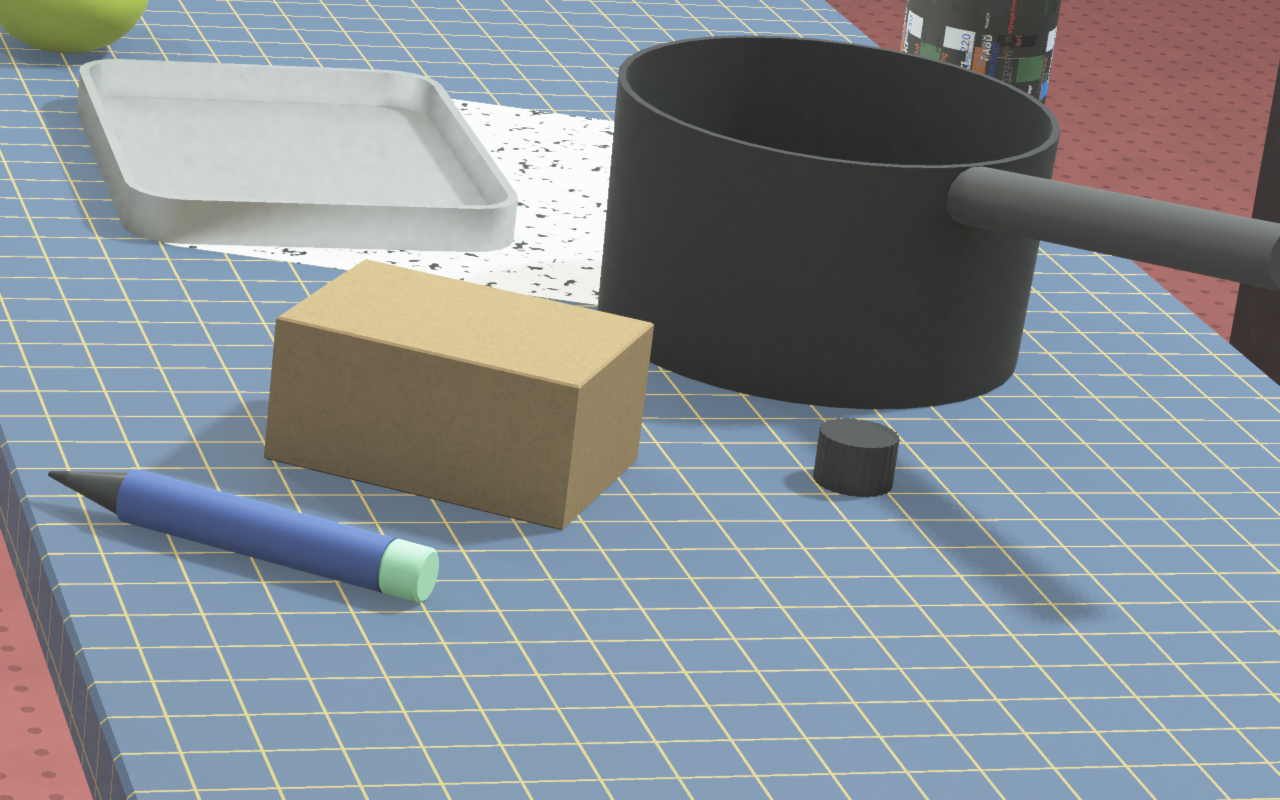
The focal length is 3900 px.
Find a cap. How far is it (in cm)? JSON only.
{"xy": [856, 457], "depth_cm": 135.7}
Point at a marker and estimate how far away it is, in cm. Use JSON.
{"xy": [261, 531], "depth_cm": 123.9}
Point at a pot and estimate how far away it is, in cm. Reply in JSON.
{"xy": [854, 237], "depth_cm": 141.8}
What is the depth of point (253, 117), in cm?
169.3
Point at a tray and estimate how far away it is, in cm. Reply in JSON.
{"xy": [291, 157], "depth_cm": 164.5}
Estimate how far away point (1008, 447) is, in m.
1.426
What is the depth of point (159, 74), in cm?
170.1
